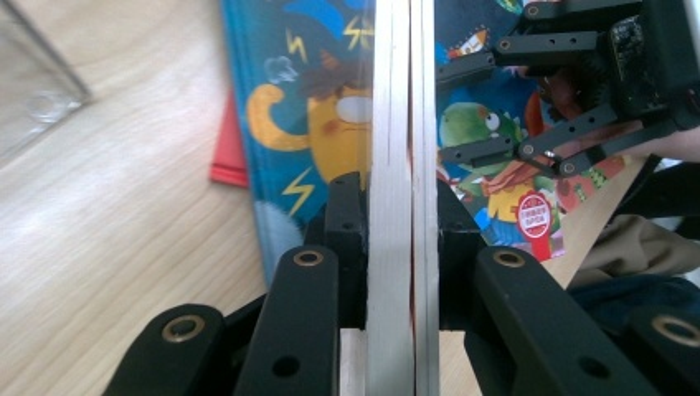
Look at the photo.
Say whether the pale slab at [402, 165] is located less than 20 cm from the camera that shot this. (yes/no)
yes
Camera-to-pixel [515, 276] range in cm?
Somewhere near 6.9 cm.
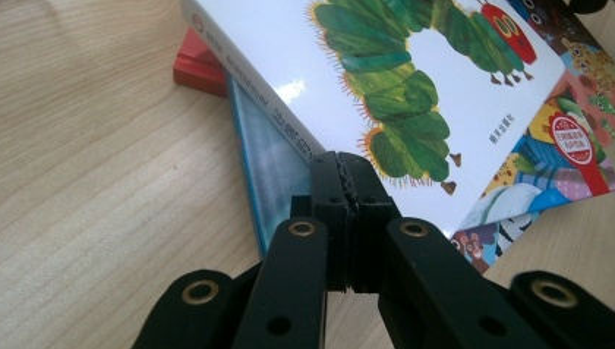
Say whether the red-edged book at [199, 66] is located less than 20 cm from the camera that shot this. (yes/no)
yes
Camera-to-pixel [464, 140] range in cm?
Somewhere near 13.6 cm.
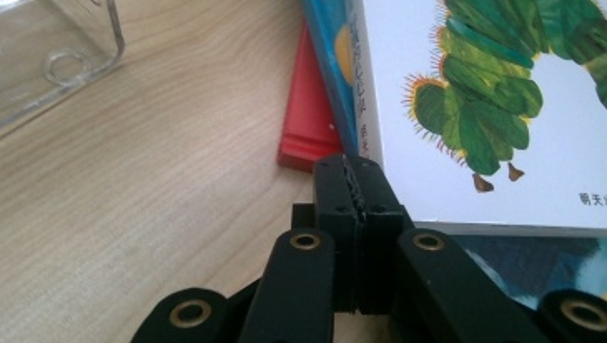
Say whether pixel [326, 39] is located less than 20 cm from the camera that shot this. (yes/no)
yes
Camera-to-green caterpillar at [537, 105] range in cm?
Somewhere near 13.0 cm.
